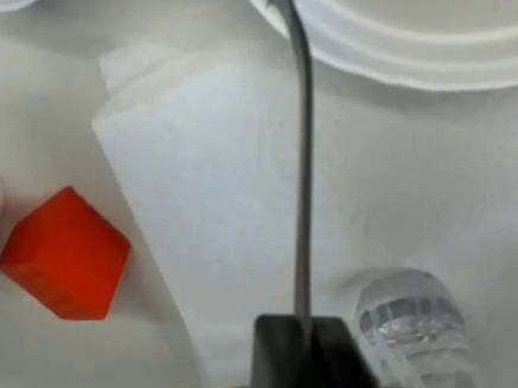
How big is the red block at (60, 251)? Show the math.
Physical size ≈ 5.0 cm
Opposite edges: (24, 217), (113, 301)
Size in the image = √((113 − 24)² + (301 − 217)²) = 122 px
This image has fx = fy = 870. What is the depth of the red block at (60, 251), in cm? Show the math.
Distance from the camera = focal length × physical size ÷ size in the image = 870 × 5.0 ÷ 122 = 35.7 cm
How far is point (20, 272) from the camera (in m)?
0.35
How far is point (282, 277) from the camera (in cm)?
36.8
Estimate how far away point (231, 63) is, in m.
0.30
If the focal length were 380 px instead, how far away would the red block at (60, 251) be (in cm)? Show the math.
Distance from the camera = focal length × physical size ÷ size in the image = 380 × 5.0 ÷ 122 = 15.6 cm
